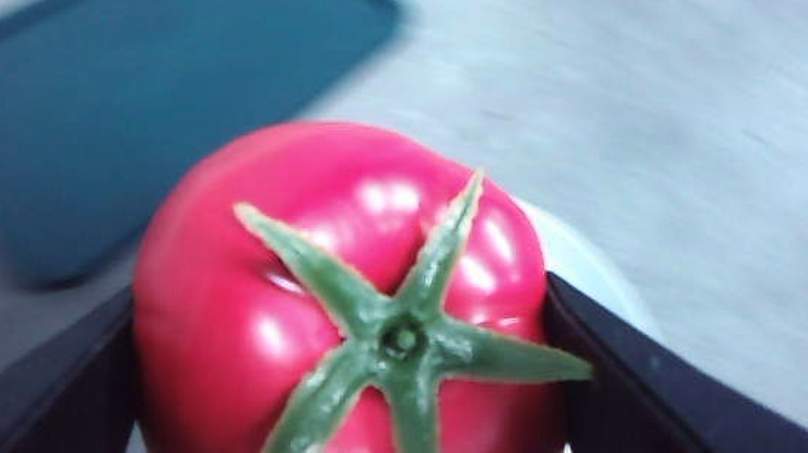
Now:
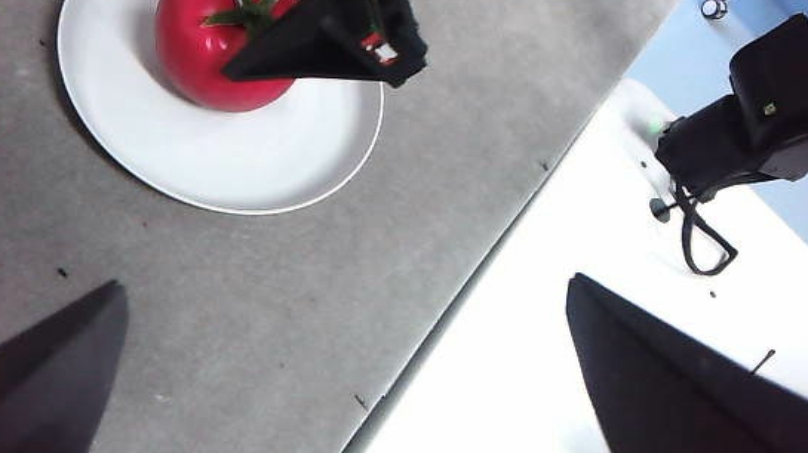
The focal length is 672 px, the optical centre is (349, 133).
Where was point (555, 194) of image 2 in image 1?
out of view
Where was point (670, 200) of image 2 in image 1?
out of view
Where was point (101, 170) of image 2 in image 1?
out of view
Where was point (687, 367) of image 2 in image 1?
on the gripper
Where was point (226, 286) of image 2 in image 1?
out of view
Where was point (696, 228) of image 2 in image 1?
out of view
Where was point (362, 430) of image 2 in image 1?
out of view
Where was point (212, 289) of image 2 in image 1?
out of view
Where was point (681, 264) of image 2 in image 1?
out of view
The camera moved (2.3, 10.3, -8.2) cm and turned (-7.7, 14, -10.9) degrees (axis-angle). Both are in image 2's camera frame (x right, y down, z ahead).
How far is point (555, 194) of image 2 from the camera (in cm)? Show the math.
Match in image 1: out of view, so can't triangulate
Depth by eye ≈ 47.7 cm
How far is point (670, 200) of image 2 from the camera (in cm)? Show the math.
Match in image 1: out of view, so can't triangulate
Depth by eye ≈ 52.9 cm
